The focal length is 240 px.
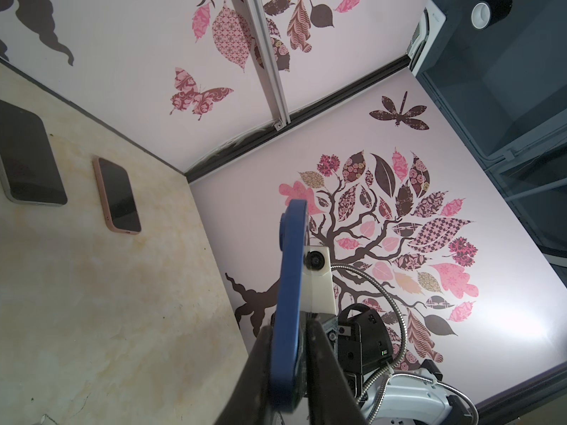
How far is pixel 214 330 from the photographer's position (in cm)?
60.7

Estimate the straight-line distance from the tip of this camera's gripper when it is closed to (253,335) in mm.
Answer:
789

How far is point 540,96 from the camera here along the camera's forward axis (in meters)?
2.21

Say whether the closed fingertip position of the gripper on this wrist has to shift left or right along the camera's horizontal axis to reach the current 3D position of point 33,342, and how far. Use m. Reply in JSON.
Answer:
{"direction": "left", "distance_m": 0.270}

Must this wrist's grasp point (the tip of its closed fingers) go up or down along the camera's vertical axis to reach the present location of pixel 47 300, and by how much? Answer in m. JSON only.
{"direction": "down", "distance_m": 0.051}

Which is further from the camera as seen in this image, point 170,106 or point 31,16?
point 170,106

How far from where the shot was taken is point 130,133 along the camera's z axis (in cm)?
64.9

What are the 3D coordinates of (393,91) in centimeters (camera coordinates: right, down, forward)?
(42.2, -43.4, 88.3)

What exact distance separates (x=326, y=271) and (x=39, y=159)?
43.4 centimetres

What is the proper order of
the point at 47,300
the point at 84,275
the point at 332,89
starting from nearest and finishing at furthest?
the point at 47,300
the point at 84,275
the point at 332,89

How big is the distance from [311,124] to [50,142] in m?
0.74

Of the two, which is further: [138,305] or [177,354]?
[177,354]

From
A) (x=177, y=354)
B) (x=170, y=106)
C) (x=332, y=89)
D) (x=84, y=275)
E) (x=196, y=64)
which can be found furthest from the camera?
(x=332, y=89)

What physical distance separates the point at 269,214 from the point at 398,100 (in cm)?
63.0

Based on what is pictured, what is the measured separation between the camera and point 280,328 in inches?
2.93

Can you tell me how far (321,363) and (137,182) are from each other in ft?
2.04

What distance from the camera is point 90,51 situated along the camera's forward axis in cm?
45.4

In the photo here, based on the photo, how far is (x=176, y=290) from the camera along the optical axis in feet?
1.75

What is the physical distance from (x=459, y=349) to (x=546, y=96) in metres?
2.88

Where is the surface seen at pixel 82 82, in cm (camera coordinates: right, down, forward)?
(-41.2, -25.0, 48.7)

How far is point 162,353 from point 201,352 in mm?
117

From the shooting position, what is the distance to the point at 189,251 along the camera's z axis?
66.0cm

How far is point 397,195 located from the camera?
2.651 feet

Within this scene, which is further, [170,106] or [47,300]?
[170,106]

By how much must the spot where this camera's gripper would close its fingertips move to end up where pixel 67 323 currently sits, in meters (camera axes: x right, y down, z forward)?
(-0.268, 0.081, 0.210)

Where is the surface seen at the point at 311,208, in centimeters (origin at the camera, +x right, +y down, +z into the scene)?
(10.4, -1.5, 85.0)

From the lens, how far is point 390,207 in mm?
806
